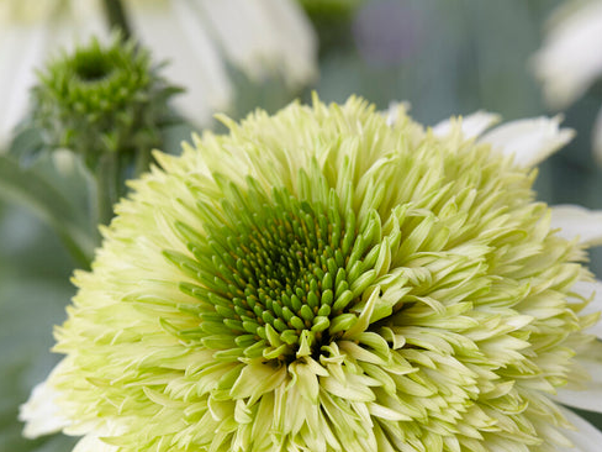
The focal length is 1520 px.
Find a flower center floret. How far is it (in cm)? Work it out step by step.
Position in the image: (323, 343)
Endpoints: (68, 429), (579, 258)
Size in pixels = √((579 − 68)² + (429 − 258)²) = 539 px
True size ≈ 6.2 cm
Distance from the camera = focal length × true size / size in pixels = 1520 × 6.2 / 539 = 17.5 cm
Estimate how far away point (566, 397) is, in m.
0.179
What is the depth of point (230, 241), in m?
0.178
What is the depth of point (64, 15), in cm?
26.6
